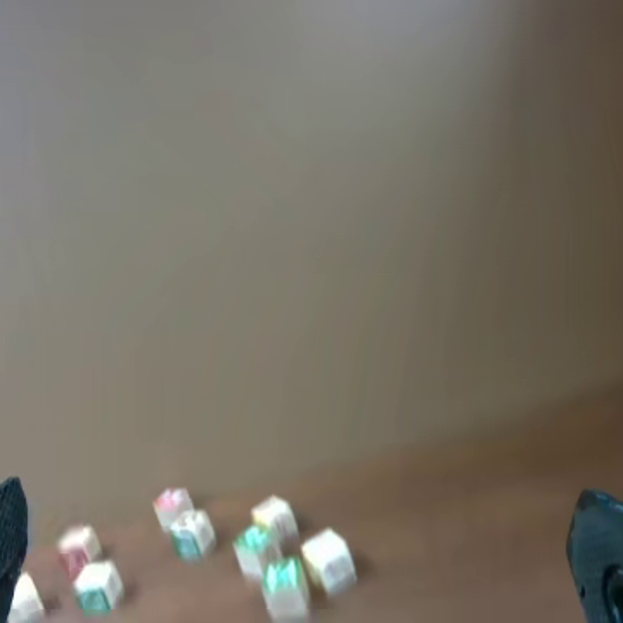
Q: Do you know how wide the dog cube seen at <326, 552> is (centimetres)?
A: I'd say 3.7 centimetres.
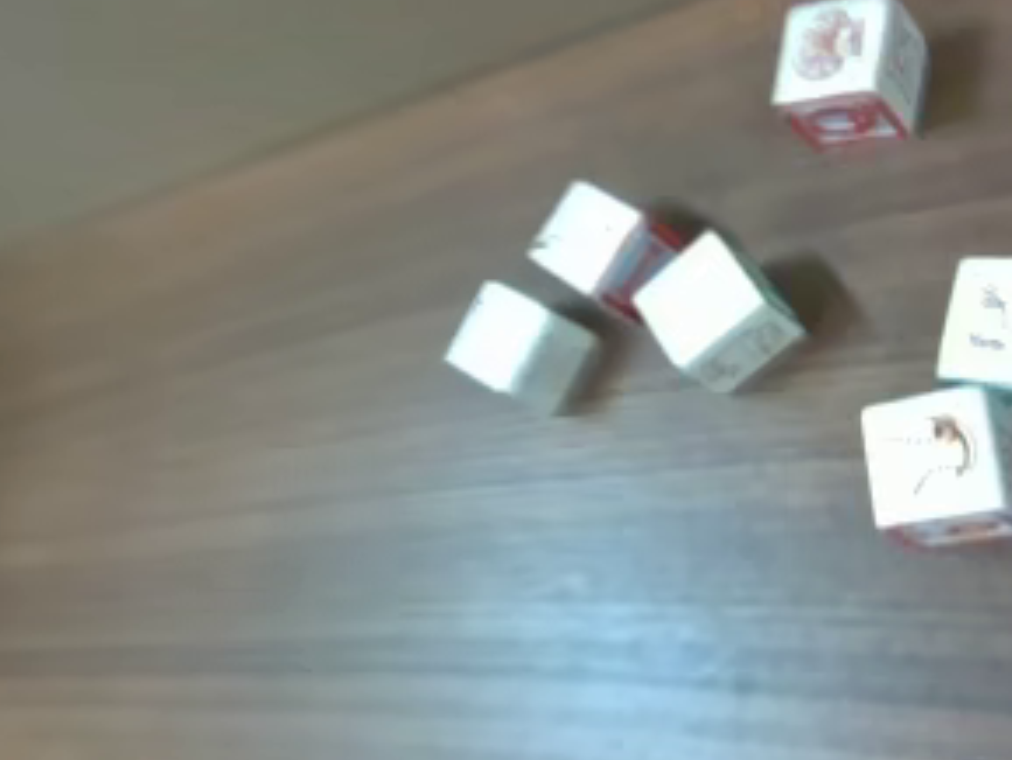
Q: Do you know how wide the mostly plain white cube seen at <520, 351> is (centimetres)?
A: I'd say 2.9 centimetres.
